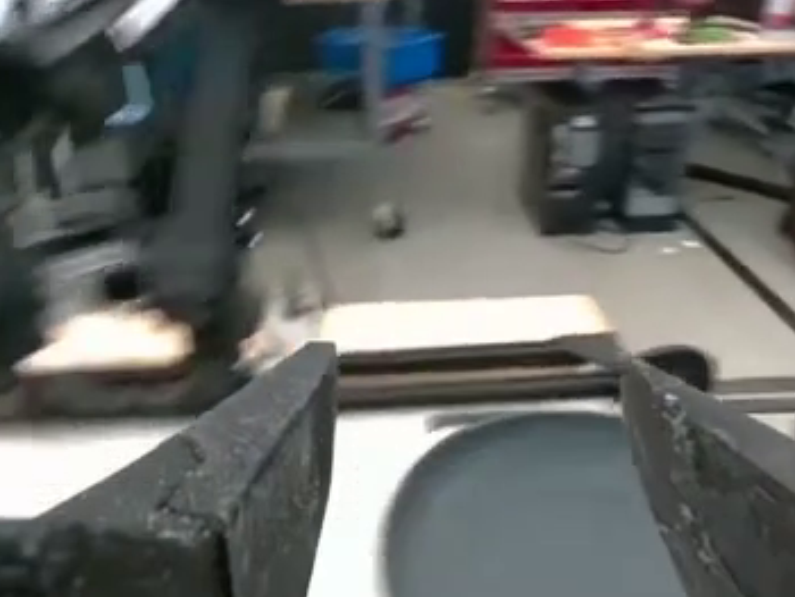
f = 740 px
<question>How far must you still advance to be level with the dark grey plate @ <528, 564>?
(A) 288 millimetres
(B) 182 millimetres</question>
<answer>A</answer>
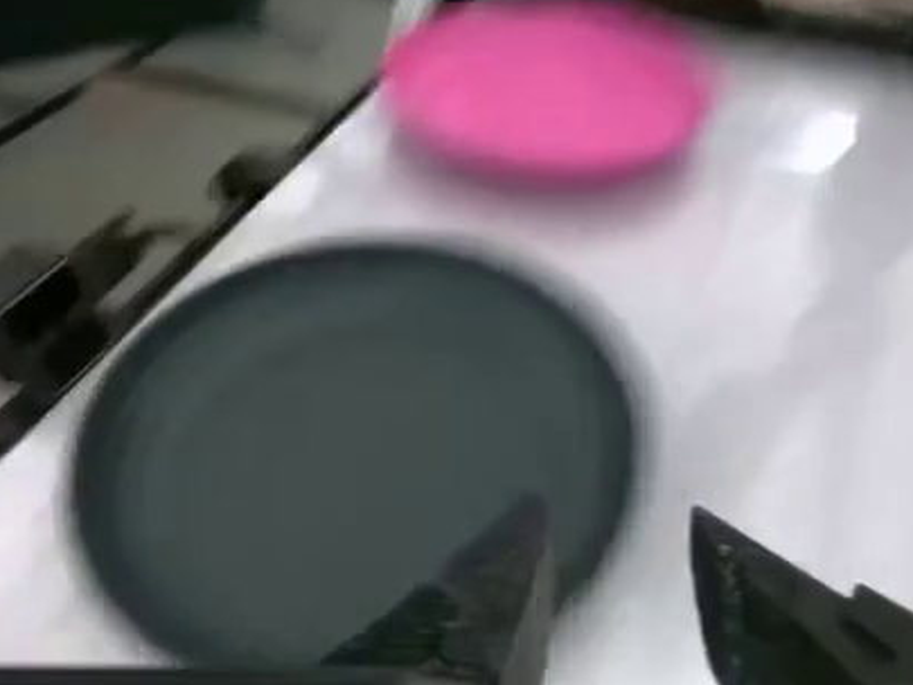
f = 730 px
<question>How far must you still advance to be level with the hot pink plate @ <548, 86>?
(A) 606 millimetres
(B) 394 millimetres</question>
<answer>B</answer>
